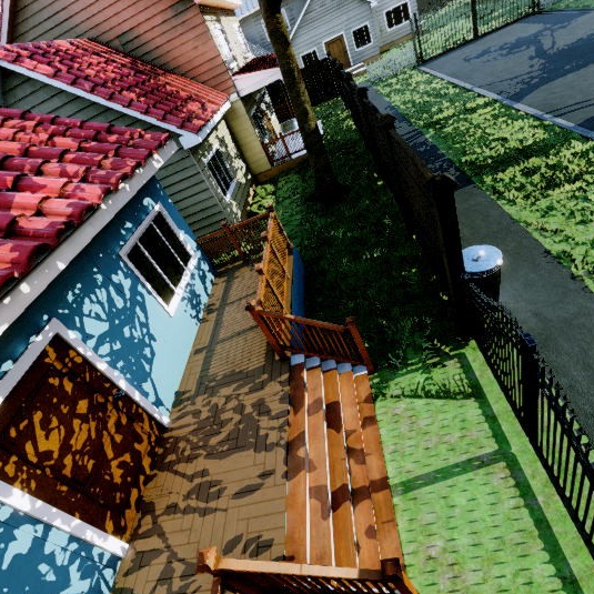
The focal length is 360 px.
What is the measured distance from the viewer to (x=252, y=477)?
4134mm

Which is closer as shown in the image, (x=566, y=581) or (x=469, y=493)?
(x=566, y=581)

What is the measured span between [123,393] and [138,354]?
73 cm

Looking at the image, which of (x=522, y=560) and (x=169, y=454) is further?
(x=169, y=454)

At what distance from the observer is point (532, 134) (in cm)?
962

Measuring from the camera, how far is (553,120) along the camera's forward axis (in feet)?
31.9

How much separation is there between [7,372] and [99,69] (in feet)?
32.7

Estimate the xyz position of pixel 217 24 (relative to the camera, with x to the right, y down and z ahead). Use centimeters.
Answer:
(-299, -1024, 1358)

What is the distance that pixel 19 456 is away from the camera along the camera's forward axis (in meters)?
3.44

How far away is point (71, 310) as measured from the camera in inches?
175

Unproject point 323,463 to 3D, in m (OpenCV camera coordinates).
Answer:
(0.32, 1.95, 4.12)

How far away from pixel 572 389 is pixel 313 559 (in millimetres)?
3627

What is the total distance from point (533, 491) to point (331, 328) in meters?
2.89

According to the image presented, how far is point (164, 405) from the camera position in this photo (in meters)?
5.47

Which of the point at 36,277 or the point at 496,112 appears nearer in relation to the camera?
the point at 36,277

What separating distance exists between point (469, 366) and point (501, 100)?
1168 cm

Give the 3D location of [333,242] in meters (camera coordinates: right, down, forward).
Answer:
(0.95, -1.38, 9.08)

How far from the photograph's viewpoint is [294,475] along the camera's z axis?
3.99 metres

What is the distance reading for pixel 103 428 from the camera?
173 inches

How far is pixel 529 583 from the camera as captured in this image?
3153 mm

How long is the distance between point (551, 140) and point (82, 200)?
10.5 metres

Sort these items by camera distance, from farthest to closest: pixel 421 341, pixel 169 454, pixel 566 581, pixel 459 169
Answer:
pixel 459 169, pixel 421 341, pixel 169 454, pixel 566 581

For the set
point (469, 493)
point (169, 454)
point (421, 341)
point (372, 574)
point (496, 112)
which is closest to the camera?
point (372, 574)
